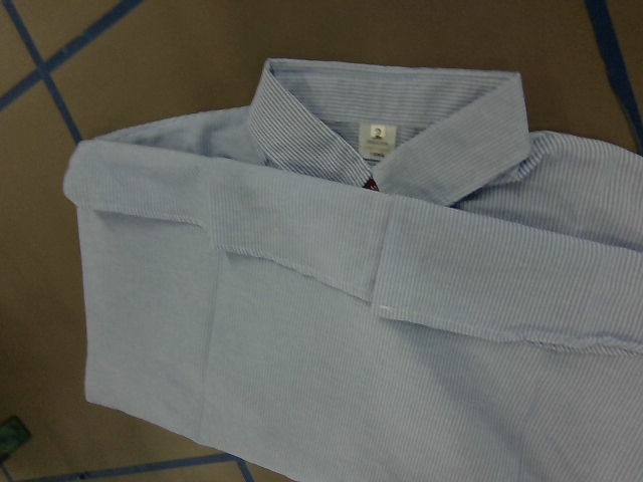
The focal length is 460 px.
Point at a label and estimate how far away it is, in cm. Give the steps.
Position in the image: (376, 136)
Opposite edges: (359, 141), (395, 144)
Size in pixels = sqrt((395 - 359)^2 + (144 - 141)^2) = 36 px
Real size ≈ 2.5 cm
Distance from the camera = focal length * real size / size in pixels = 460 * 2.5 / 36 = 31.9 cm
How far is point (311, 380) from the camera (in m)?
0.37
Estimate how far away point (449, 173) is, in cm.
29.9
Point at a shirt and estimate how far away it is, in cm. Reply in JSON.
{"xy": [436, 326], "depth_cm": 31.2}
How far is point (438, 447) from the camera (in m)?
0.34
